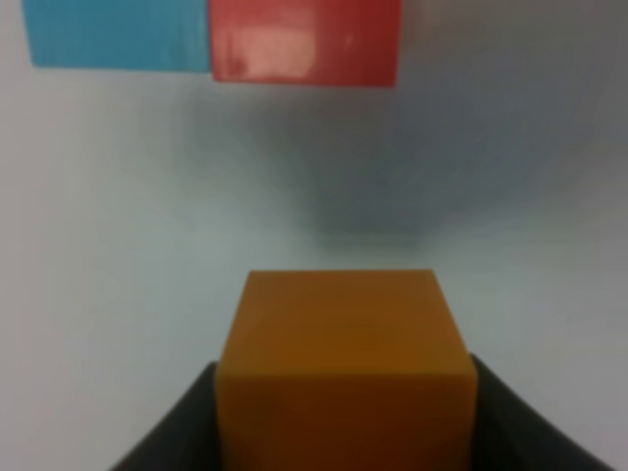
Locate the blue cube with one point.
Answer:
(119, 33)

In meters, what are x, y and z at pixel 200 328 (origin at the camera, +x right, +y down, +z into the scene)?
(-0.041, 0.033, 0.213)

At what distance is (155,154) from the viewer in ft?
0.62

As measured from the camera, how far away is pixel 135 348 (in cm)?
21.9

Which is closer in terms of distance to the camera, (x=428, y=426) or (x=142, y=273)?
(x=428, y=426)

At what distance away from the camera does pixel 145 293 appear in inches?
8.25

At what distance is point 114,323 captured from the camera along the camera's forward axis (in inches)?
8.47

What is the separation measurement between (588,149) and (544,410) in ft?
0.33

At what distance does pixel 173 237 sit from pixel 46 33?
0.284 ft

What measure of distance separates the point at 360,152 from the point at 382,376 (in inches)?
3.63

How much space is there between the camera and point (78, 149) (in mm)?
192

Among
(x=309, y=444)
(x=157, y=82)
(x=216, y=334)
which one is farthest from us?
(x=216, y=334)

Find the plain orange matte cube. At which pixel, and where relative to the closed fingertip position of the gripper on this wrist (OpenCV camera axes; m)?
(343,364), offset (0.003, -0.007, -0.011)

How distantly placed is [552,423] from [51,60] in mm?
122

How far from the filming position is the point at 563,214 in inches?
7.35

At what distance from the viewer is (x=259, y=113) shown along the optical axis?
0.18m

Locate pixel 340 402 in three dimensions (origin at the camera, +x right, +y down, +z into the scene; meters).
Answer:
(0.004, 0.030, 0.108)

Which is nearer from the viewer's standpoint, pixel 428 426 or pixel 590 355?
pixel 428 426

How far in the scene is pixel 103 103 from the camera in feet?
0.60
